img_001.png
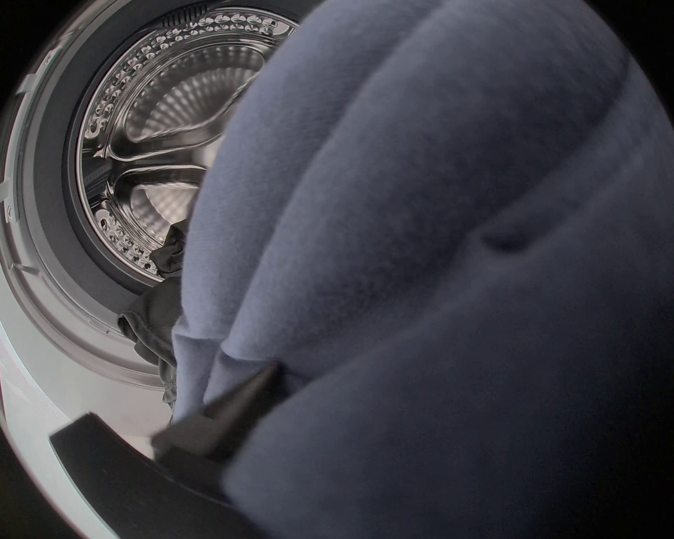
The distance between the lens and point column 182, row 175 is 0.251 m.
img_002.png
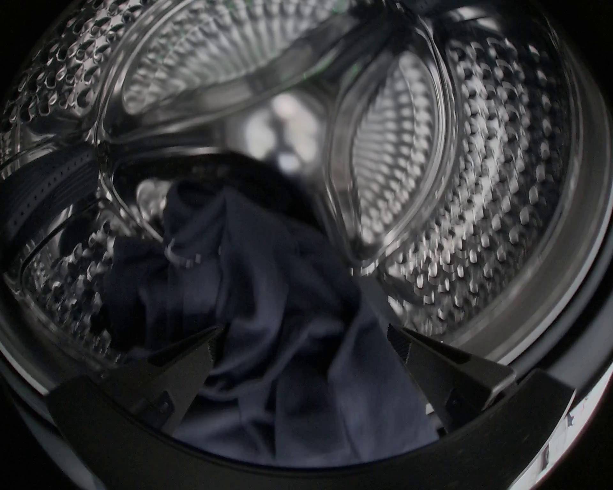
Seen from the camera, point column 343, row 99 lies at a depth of 0.118 m.
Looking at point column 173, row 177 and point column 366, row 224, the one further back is point column 366, row 224.
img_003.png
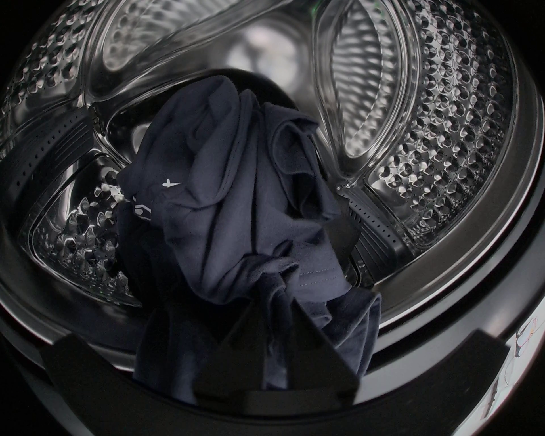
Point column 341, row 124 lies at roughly 0.182 m from the camera.
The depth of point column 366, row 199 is 0.220 m.
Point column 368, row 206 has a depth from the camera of 0.196 m.
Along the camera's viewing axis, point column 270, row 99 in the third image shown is 0.136 m out.
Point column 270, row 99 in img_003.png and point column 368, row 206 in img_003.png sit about 0.195 m from each other.
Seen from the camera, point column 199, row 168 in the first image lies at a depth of 0.259 m.
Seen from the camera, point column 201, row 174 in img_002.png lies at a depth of 0.150 m.
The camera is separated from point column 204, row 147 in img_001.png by 0.240 m.
